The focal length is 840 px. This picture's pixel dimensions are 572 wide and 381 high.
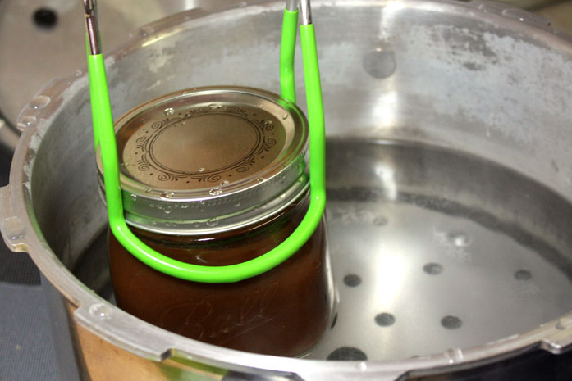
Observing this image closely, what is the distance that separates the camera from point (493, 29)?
0.52 meters

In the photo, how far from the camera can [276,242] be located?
1.33ft

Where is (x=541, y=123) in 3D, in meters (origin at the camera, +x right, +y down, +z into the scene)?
(0.16, -0.04, 0.54)

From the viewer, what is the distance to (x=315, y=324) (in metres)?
0.45

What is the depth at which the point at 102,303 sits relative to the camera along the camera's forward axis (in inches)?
13.0

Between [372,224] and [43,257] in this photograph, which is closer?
[43,257]

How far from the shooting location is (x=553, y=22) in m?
0.96

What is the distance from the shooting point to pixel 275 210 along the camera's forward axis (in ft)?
1.30

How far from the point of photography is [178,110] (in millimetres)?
447

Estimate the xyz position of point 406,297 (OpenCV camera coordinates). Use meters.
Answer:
(0.07, 0.07, 0.52)

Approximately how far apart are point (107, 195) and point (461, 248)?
261 mm

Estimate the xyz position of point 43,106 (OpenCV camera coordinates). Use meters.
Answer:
(-0.13, -0.05, 0.45)

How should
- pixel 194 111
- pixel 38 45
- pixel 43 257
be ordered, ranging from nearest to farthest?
1. pixel 43 257
2. pixel 194 111
3. pixel 38 45

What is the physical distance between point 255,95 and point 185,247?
0.35 ft

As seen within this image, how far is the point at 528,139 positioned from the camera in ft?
1.81

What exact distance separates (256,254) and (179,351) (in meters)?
0.10

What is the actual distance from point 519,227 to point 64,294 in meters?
0.33

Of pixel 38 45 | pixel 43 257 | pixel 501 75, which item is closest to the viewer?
pixel 43 257

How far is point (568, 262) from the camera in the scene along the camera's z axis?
0.54 metres

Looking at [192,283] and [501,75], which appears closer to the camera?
[192,283]

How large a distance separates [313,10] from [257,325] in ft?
0.74

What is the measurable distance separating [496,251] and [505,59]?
0.41ft

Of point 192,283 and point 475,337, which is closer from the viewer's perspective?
point 192,283
